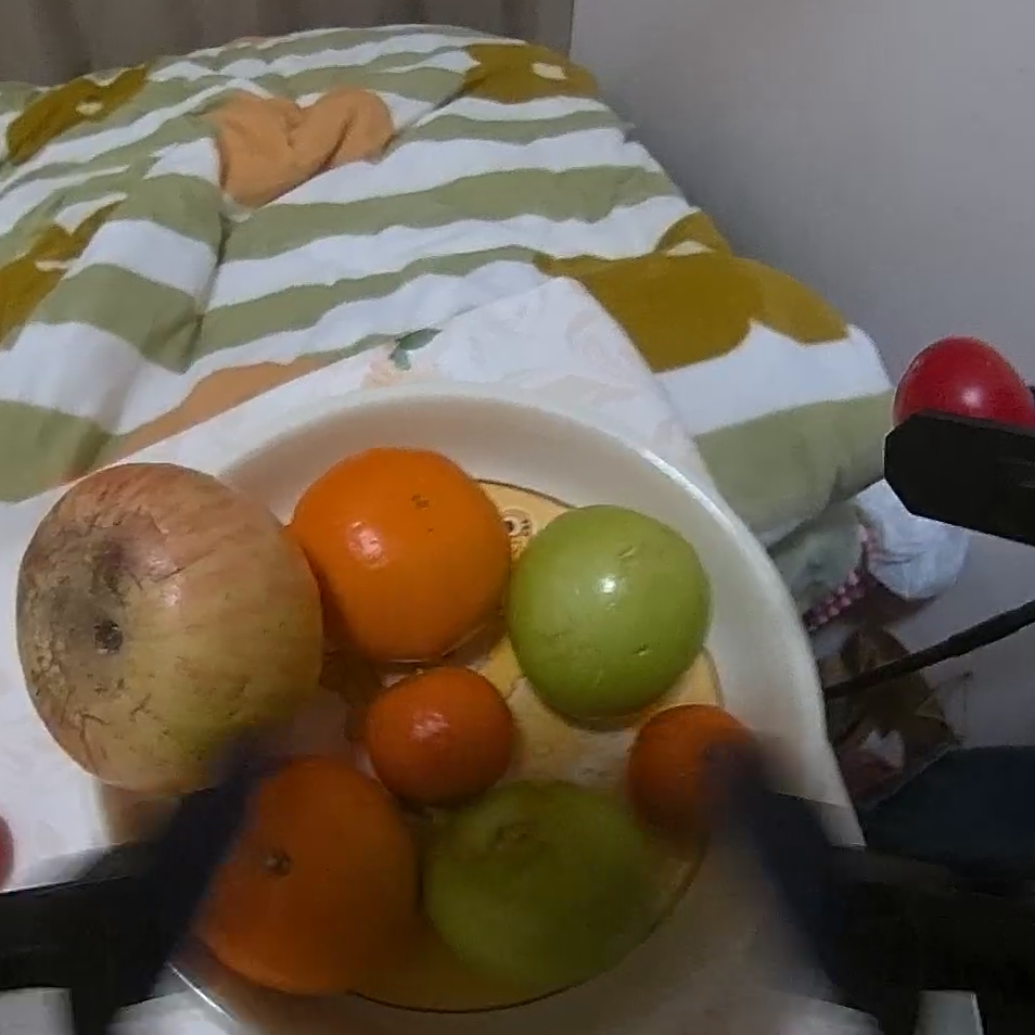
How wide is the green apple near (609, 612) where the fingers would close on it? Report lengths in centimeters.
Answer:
5.4 cm
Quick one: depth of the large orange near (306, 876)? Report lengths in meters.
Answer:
0.122 m
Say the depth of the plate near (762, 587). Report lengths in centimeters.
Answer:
18.3 cm
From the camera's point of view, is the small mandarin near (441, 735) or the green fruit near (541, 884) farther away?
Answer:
the small mandarin
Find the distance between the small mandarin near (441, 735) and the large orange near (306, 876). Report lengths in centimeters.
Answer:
4.6 cm
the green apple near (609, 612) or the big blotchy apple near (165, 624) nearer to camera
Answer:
the big blotchy apple
